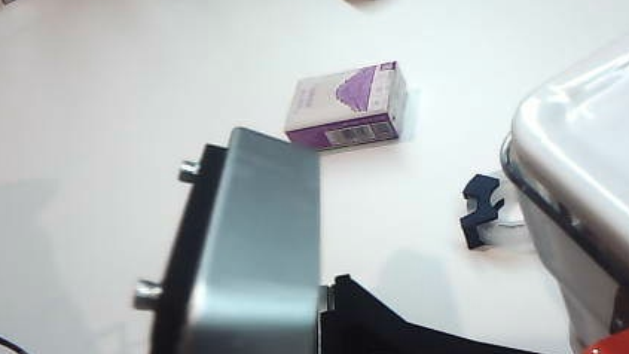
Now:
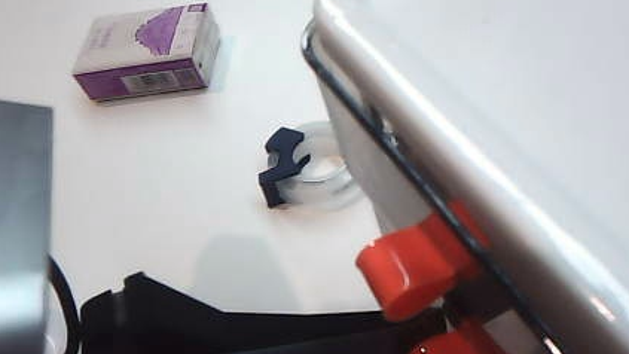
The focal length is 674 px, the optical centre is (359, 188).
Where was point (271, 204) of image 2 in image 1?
[471, 246]
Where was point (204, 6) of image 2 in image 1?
[394, 64]
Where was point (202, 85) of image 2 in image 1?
[395, 135]
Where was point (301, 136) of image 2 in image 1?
[496, 182]
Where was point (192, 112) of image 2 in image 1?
[388, 160]
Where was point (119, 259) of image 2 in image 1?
hidden
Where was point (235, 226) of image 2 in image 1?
[438, 266]
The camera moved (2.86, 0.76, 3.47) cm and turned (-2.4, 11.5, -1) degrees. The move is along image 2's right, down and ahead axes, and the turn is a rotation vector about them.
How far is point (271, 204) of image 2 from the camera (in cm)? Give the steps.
In image 1: (471, 246)
Lens distortion: small
Without the rotation = (471, 246) rotated by (2.4, -11.5, 1) degrees = (334, 218)
Parallax in x = 334 - 271 = 63 px
Pixels from centre = 334 - 359 = -25 px
Depth = (focal length * move right - pixels from centre * move ahead) / parallax = (674 * 2.86 - (-25) * 3.47) / 63 = (1927.64 - (-86.75)) / 63 = 2014.39 / 63 = 32.0 cm
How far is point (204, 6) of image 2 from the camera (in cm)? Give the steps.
In image 1: (394, 64)
Lens distortion: small
Without the rotation = (394, 64) rotated by (2.4, -11.5, 1) degrees = (260, 33)
Parallax in x = 260 - 204 = 56 px
Pixels from centre = 260 - 359 = -99 px
Depth = (focal length * move right - pixels from centre * move ahead) / parallax = (674 * 2.86 - (-99) * 3.47) / 56 = (1927.64 - (-343.53)) / 56 = 2271.17 / 56 = 40.6 cm
